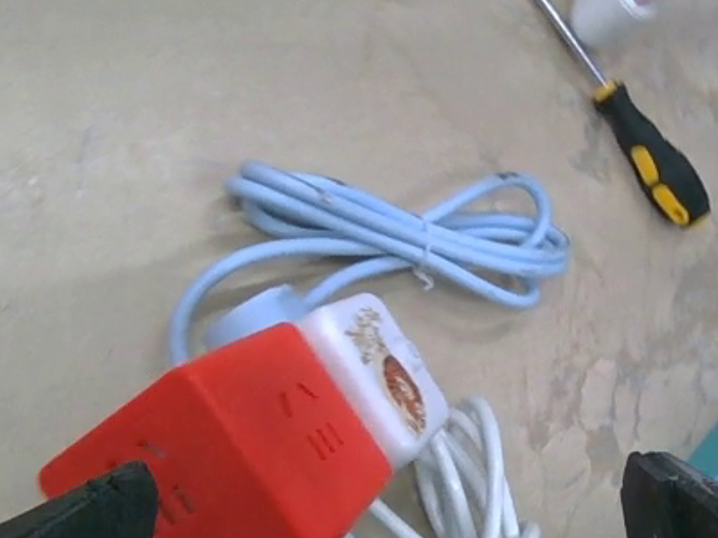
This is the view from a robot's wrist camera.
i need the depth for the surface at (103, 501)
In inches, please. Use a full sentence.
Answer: From the viewpoint of this photo, the surface at (103, 501) is 4.7 in away.
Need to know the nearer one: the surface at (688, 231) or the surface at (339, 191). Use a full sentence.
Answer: Comparing the surface at (688, 231) with the surface at (339, 191), the nearer to the camera is the surface at (339, 191).
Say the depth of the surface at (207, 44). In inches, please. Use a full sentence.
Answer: The range from the camera to the surface at (207, 44) is 14.3 in.
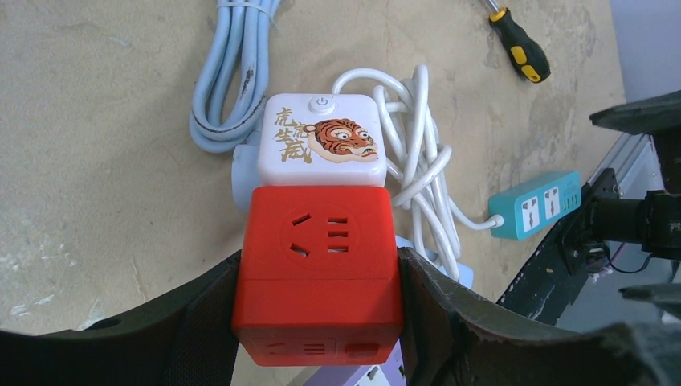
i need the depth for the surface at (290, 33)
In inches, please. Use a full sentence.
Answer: From the viewpoint of this photo, the surface at (290, 33) is 9.7 in away.
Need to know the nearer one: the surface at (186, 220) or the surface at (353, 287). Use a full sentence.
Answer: Comparing the surface at (186, 220) with the surface at (353, 287), the nearer to the camera is the surface at (353, 287).
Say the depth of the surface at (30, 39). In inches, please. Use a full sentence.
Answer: The range from the camera to the surface at (30, 39) is 6.6 in.
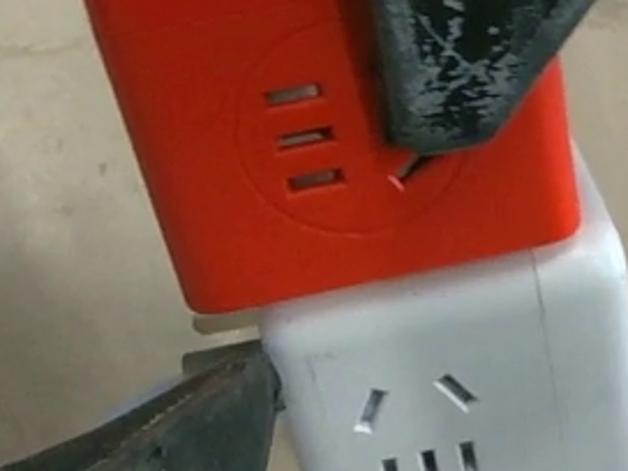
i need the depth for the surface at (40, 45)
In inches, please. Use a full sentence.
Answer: From the viewpoint of this photo, the surface at (40, 45) is 10.9 in away.
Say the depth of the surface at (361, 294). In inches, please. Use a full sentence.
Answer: The range from the camera to the surface at (361, 294) is 5.7 in.
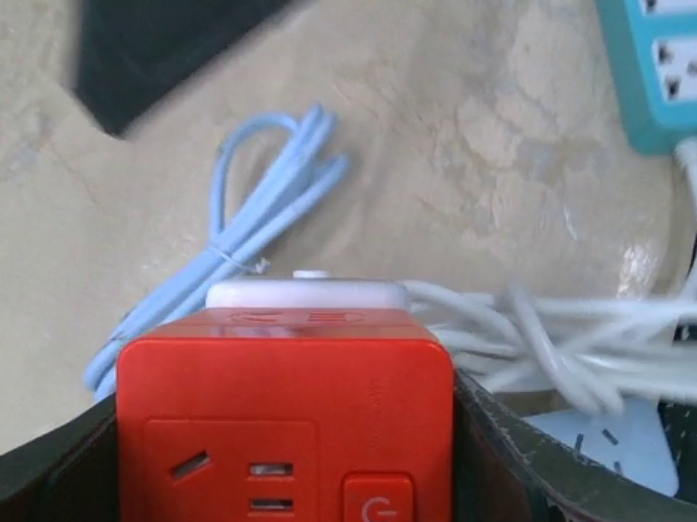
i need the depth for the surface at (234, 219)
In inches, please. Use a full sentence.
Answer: From the viewpoint of this photo, the surface at (234, 219) is 12.0 in away.
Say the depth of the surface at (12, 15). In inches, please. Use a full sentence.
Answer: The range from the camera to the surface at (12, 15) is 14.9 in.
